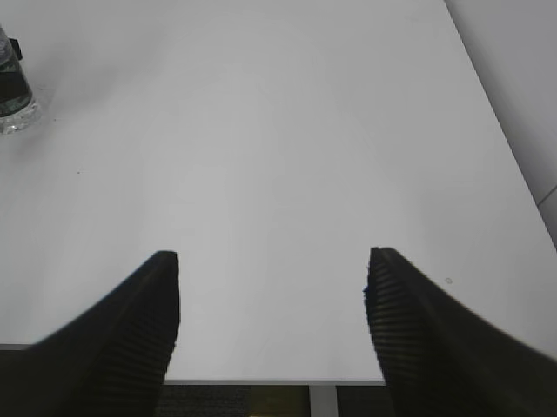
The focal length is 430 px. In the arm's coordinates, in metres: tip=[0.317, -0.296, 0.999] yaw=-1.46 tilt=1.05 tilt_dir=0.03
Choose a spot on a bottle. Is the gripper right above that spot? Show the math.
Bottle: at (13, 91)
Where the gripper would land: (226, 415)
Offset right in the image ≈ -0.224 m
Offset up in the image ≈ 0.277 m
Image right, in the arm's axes = (cos(yaw), sin(yaw)) = (cos(-1.46), sin(-1.46)) = (0.111, -0.994)
Image up, in the arm's axes = (-sin(yaw), cos(yaw)) = (0.994, 0.111)
Move = offset right × image right + offset up × image up = -0.224 × (0.111, -0.994) + 0.277 × (0.994, 0.111) = (0.250, 0.253) m
Target = tip + move = (0.317, -0.296) + (0.250, 0.253) = (0.567, -0.043) m
Length of the move = √(0.250² + 0.253²) = 0.356 m
Lined up (within 0.02 m)? 0.356 ≥ 0.02, so no
